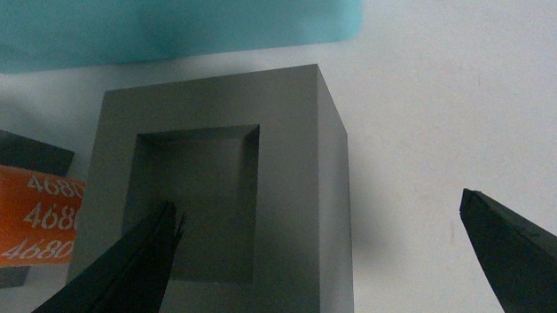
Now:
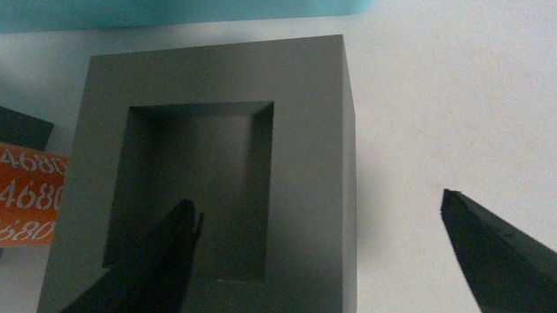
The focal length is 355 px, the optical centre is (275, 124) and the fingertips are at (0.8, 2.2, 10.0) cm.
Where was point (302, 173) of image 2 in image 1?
[283, 187]
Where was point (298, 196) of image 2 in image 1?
[281, 208]
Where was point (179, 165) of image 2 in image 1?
[181, 185]
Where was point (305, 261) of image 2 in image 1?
[288, 263]
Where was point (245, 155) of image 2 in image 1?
[237, 174]
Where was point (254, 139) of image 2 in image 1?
[246, 159]
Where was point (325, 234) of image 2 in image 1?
[305, 240]
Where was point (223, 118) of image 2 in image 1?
[219, 141]
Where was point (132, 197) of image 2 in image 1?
[139, 214]
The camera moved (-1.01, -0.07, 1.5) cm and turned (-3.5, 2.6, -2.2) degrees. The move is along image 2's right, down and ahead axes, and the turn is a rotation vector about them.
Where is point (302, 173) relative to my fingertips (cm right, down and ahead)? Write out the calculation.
Same point in image 1: (283, 187)
Lens distortion: small
Corrected for the turn = (283, 187) rotated by (3.5, -2.6, 2.2) degrees = (265, 165)
Disparity in x = 265 - 302 = -37 px
Pixels from centre = 265 - 275 = -10 px
Depth = (focal length * move right - pixels from centre * move ahead) / disparity = (355 * (-1.01) - (-10) * 1.5) / (-37) = (-358.55 - (-15)) / (-37) = -343.55 / (-37) = 9.3 cm
Right of the camera = (x - centre x) * depth / focal length = (302 - 275) * 9.3 / 355 = 0.7 cm
Down from the camera = (y - centre y) * depth / focal length = (173 - 124) * 9.3 / 355 = 1.3 cm
From the fingertips = (right, down, depth) - fingertips = (0.7, 1.3, 9.3) - (0.8, 2.2, 10.0) = (-0.1, -0.9, -0.7) cm
Would the fingertips close on that exact spot? maybe
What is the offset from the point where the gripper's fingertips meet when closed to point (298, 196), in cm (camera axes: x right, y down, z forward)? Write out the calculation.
Same point in image 1: (281, 208)
Lens distortion: small
Corrected for the turn = (281, 208) rotated by (3.5, -2.6, 2.2) degrees = (262, 185)
Disparity in x = 262 - 298 = -36 px
Pixels from centre = 262 - 275 = -13 px
Depth = (focal length * move right - pixels from centre * move ahead) / disparity = (355 * (-1.01) - (-13) * 1.5) / (-36) = (-358.55 - (-19.5)) / (-36) = -339.05 / (-36) = 9.4 cm
Right of the camera = (x - centre x) * depth / focal length = (298 - 275) * 9.4 / 355 = 0.6 cm
Down from the camera = (y - centre y) * depth / focal length = (196 - 124) * 9.4 / 355 = 1.9 cm
From the fingertips = (right, down, depth) - fingertips = (0.6, 1.9, 9.4) - (0.8, 2.2, 10.0) = (-0.2, -0.3, -0.6) cm
Would the fingertips close on that exact spot? yes
